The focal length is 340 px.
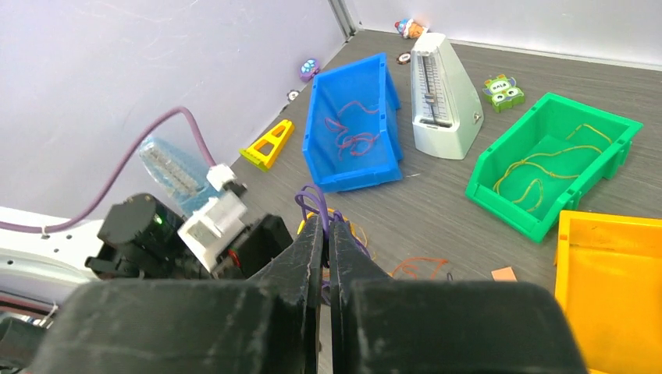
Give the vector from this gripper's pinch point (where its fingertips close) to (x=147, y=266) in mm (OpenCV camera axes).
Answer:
(-179, 61, 181)

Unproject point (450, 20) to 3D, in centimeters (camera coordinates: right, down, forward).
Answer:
(25.5, -36.5, 72.9)

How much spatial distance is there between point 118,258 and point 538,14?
0.745 m

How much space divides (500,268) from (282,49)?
2.398 feet

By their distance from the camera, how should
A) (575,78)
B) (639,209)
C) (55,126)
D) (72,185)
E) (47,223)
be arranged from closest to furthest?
(47,223)
(639,209)
(575,78)
(55,126)
(72,185)

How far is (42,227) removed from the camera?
380mm

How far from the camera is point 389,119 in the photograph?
584mm

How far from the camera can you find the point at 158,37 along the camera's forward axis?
687mm

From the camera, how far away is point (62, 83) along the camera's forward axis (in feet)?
2.016

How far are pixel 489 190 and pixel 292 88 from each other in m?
0.649

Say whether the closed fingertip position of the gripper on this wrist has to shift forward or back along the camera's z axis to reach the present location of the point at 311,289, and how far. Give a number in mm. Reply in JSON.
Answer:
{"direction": "back", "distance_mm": 74}

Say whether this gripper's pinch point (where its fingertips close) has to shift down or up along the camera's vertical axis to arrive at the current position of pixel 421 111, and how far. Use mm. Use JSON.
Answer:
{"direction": "up", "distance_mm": 143}

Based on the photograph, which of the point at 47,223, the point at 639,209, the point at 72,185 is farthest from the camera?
the point at 72,185

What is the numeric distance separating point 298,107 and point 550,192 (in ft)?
1.920

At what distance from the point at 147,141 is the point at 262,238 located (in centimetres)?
44.7

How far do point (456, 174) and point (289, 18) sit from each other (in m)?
0.600

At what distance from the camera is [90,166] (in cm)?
69.9

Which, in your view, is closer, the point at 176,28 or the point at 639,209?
the point at 639,209

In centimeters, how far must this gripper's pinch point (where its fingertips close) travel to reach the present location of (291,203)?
53.9

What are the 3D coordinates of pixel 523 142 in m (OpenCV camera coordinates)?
(0.283, -0.067, 0.497)

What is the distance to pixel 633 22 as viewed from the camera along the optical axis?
20.06 inches

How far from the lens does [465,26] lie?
71.4 cm

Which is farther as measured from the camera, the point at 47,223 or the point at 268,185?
the point at 268,185

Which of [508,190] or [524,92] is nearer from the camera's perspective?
[508,190]

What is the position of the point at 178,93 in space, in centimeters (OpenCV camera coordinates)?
(-34.8, -21.2, 75.5)

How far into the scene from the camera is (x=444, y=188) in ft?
1.821

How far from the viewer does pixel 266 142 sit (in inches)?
32.04
